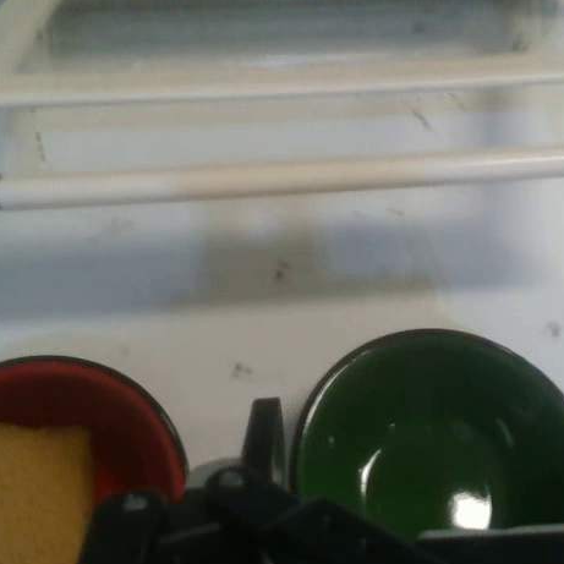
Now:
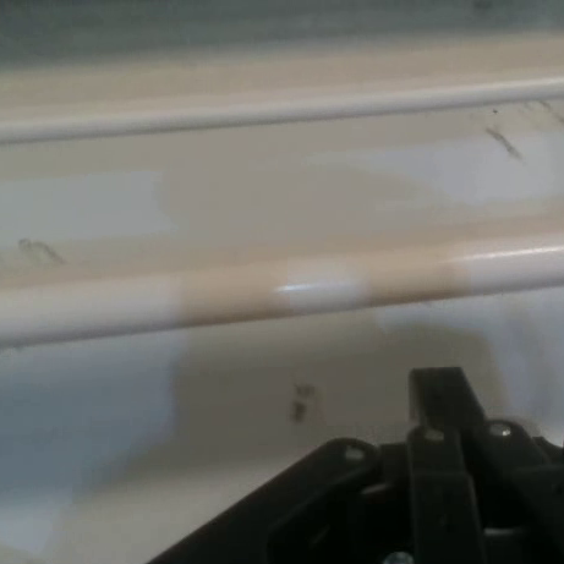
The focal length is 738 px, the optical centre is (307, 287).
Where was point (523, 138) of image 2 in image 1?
[435, 117]
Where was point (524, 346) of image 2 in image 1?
[418, 245]
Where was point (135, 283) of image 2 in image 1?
[195, 174]
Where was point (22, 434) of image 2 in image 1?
[113, 280]
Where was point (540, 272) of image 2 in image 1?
[393, 179]
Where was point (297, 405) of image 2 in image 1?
[278, 272]
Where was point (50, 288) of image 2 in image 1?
[155, 174]
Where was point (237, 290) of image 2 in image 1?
[244, 179]
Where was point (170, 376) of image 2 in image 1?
[201, 252]
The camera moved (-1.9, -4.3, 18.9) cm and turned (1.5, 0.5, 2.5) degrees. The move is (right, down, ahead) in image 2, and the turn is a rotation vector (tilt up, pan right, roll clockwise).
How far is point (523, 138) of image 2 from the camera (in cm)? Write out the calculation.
Same point in image 1: (435, 117)
Lens distortion: small
Corrected for the turn = (435, 117) rotated by (-1.5, -0.5, -2.5) degrees = (421, 132)
Disparity in x = 421 - 523 = -102 px
Pixels from centre = 421 - 307 = 114 px
Depth = (focal length * move right - pixels from centre * move ahead) / disparity = (738 * (-1.9) - 114 * 18.9) / (-102) = (-1402.2 - 2154.6) / (-102) = -3556.8 / (-102) = 34.9 cm
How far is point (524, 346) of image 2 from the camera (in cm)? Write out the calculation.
Same point in image 1: (418, 245)
Lens distortion: small
Corrected for the turn = (418, 245) rotated by (-1.5, -0.5, -2.5) degrees = (410, 260)
Disparity in x = 410 - 524 = -114 px
Pixels from centre = 410 - 307 = 103 px
Depth = (focal length * move right - pixels from centre * move ahead) / disparity = (738 * (-1.9) - 103 * 18.9) / (-114) = (-1402.2 - 1946.7) / (-114) = -3348.9 / (-114) = 29.4 cm
